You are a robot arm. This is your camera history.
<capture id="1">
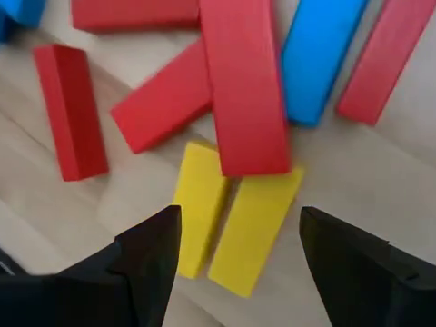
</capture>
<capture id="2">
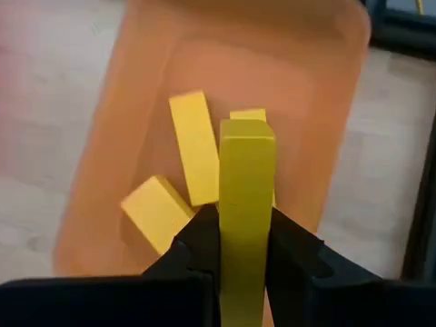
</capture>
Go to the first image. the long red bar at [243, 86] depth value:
12.0 cm.
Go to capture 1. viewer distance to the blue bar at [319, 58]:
11.9 cm.
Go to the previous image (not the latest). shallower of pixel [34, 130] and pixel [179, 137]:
Pixel [179, 137].
